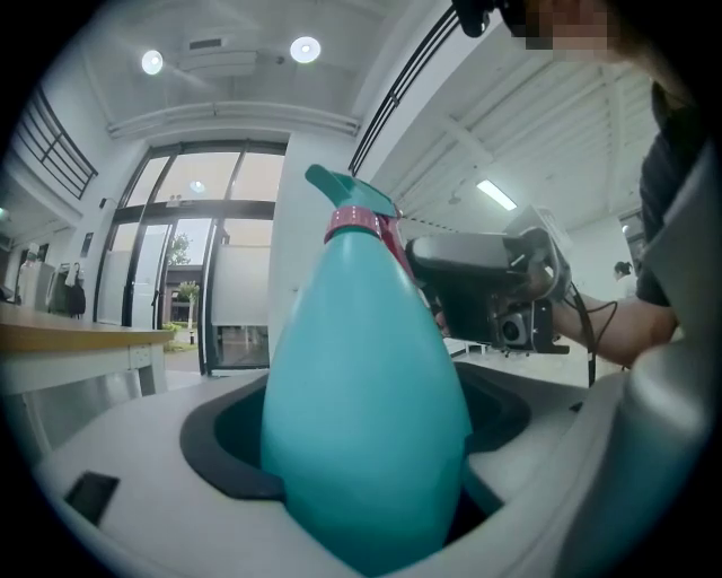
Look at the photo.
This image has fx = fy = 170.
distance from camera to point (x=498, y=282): 9.2 cm
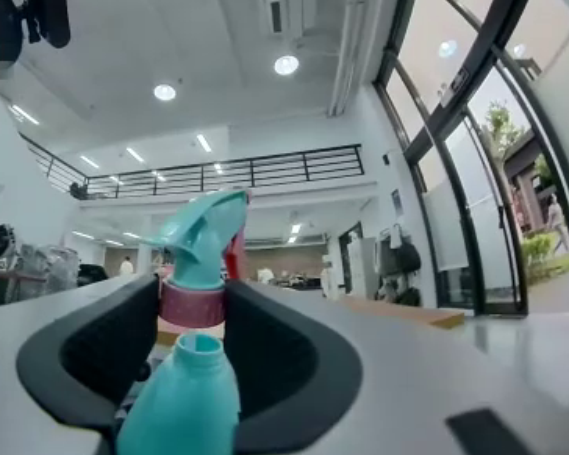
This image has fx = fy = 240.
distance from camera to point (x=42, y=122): 392.4 cm
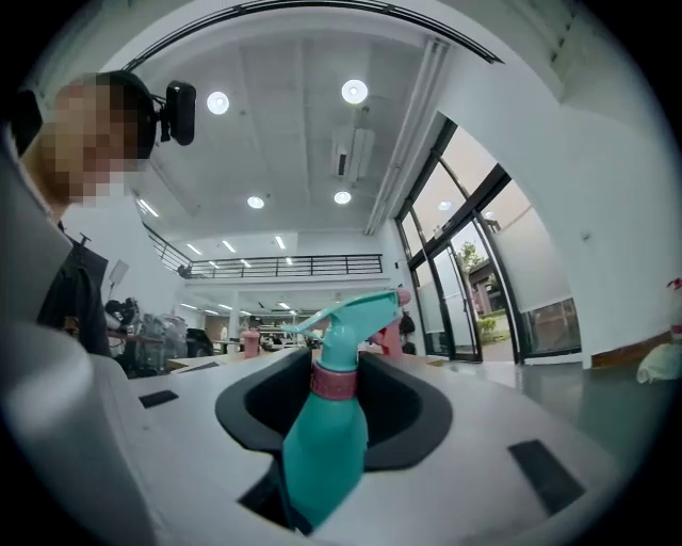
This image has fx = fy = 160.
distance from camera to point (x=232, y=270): 531.1 cm
